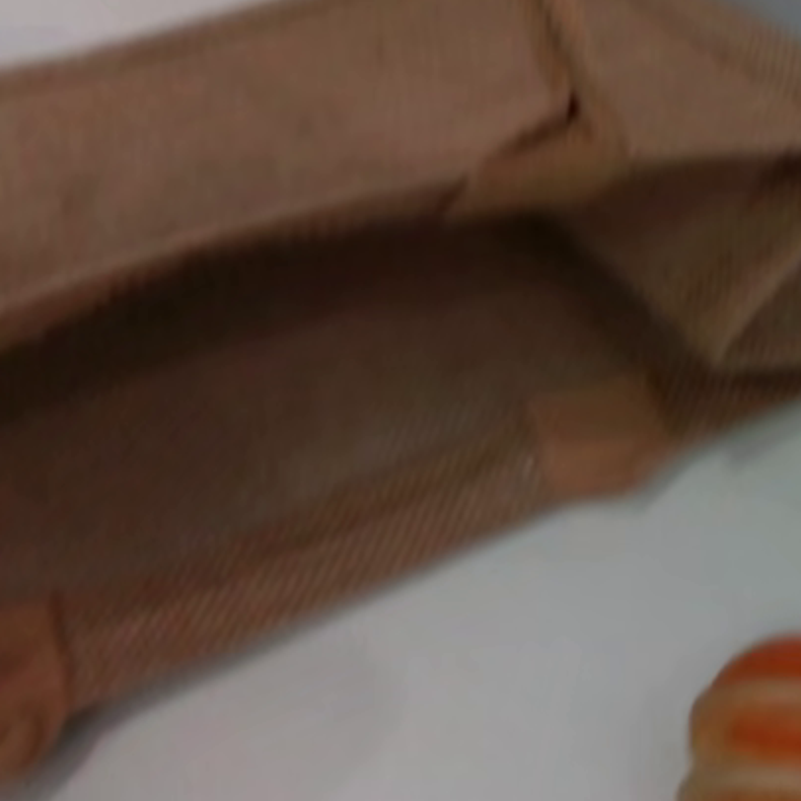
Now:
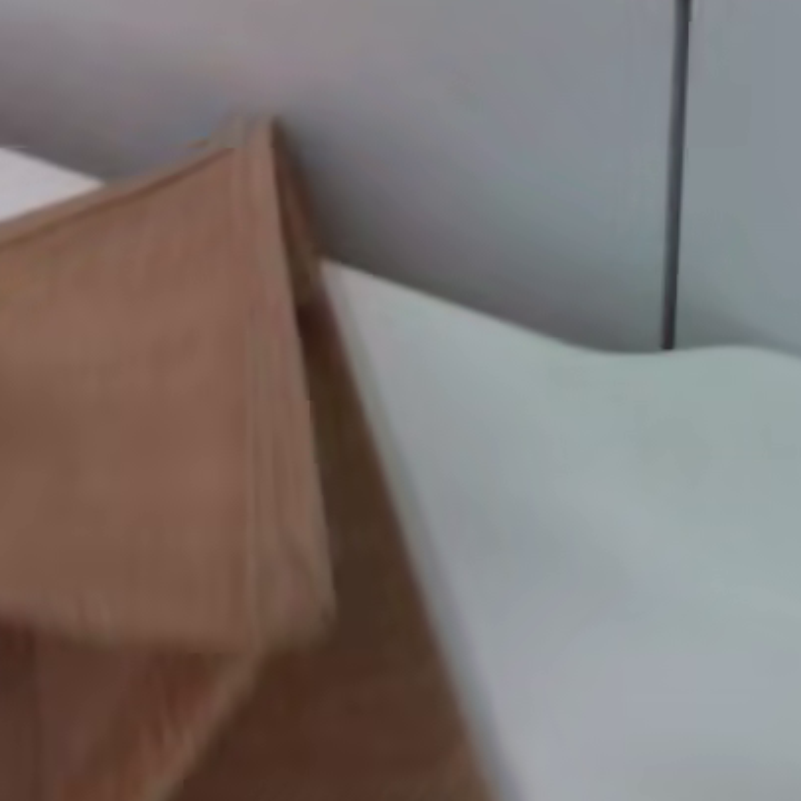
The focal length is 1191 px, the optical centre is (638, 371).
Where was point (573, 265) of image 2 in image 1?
out of view
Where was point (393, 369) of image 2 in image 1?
out of view
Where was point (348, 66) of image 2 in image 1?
out of view
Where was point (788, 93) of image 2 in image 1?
out of view
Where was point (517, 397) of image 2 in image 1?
out of view
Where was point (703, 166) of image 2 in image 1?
out of view
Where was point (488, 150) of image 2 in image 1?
out of view
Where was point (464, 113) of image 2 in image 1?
out of view
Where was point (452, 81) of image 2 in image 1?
out of view
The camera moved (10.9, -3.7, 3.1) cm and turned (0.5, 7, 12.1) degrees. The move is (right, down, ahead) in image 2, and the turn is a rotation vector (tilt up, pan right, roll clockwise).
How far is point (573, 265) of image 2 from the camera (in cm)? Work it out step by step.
In image 1: out of view, so can't triangulate
Depth by eye ≈ 37.3 cm
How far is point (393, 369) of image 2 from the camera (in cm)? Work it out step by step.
In image 1: out of view, so can't triangulate
Depth by eye ≈ 35.4 cm
